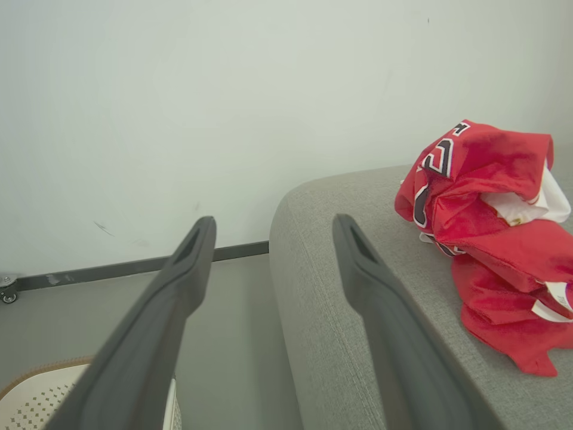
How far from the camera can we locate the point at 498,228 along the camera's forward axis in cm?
28.8

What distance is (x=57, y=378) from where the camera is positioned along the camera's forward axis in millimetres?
493

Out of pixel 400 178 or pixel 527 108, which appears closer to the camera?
pixel 400 178

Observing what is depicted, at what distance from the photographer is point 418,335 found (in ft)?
0.227

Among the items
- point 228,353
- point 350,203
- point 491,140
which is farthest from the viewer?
point 228,353

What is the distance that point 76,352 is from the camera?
2.214 ft

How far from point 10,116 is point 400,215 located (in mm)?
886

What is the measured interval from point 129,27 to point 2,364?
875mm

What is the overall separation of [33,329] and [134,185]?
0.505 meters

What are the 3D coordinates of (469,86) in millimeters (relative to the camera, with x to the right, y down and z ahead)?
(477, -334, 836)

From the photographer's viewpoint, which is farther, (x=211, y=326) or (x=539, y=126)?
(x=539, y=126)

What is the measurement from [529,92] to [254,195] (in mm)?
808

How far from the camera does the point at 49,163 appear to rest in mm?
725

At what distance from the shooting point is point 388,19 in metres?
0.719

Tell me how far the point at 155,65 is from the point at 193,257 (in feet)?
2.410

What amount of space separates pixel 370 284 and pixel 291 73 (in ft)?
2.445

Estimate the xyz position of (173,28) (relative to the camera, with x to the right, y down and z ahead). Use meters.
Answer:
(-0.245, -0.404, 0.646)

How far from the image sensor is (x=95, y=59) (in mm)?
643

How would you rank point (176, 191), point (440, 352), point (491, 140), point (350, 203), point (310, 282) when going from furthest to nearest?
1. point (176, 191)
2. point (350, 203)
3. point (310, 282)
4. point (491, 140)
5. point (440, 352)

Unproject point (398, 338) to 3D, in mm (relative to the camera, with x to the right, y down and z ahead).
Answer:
(26, 29, 70)

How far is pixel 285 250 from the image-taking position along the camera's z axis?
50.6 cm

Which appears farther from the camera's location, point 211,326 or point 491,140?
point 211,326

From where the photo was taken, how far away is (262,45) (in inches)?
27.45
